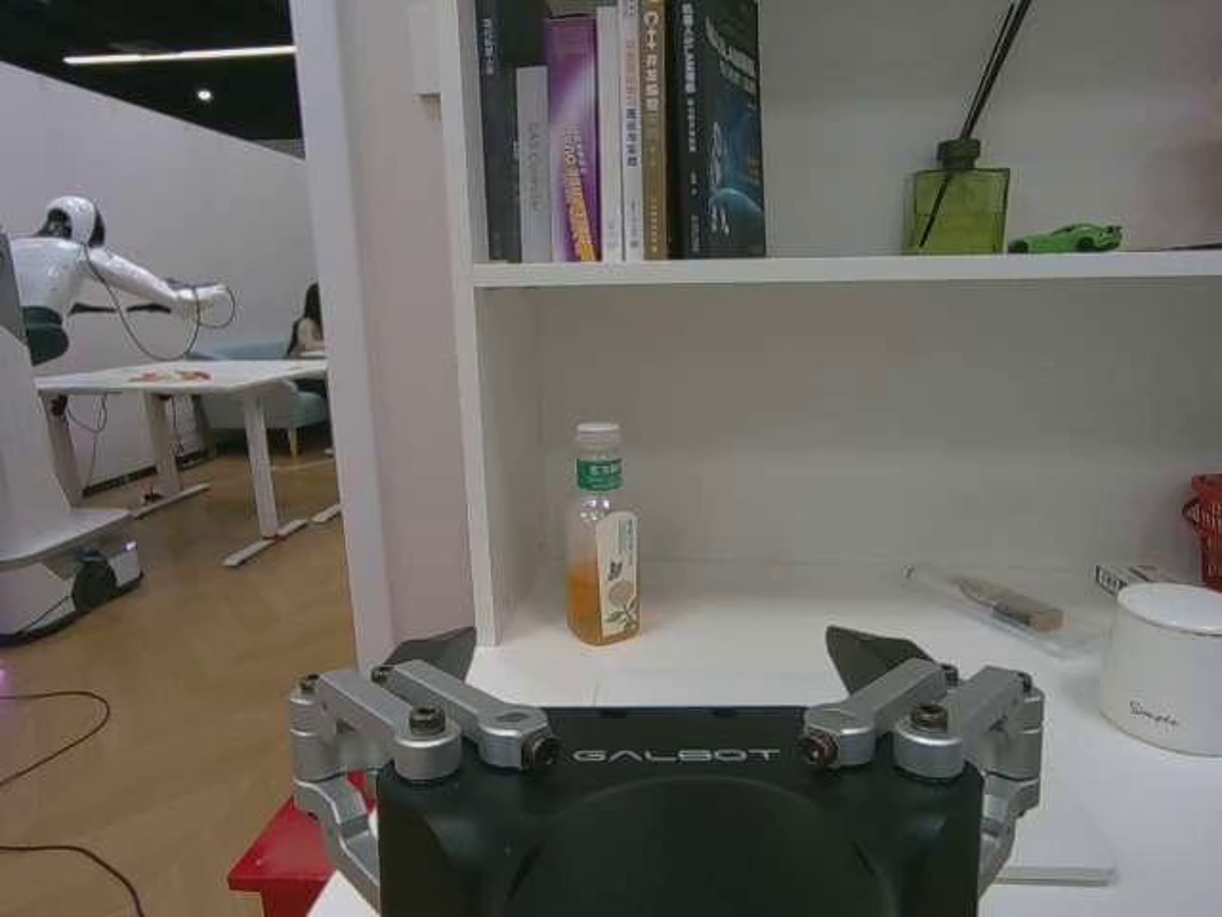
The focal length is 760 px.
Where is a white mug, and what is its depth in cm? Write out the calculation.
Position in the image: (1169, 667)
Edge pixels: (1159, 581), (1159, 747)
Span in the image = 747 − 581 = 166 px
Physical span ≈ 12.0 cm
Distance = focal length × physical span / span in the image = 760 × 12.0 / 166 = 54.9 cm
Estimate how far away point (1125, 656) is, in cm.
54.7
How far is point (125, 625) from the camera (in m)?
2.541
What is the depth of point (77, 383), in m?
3.116
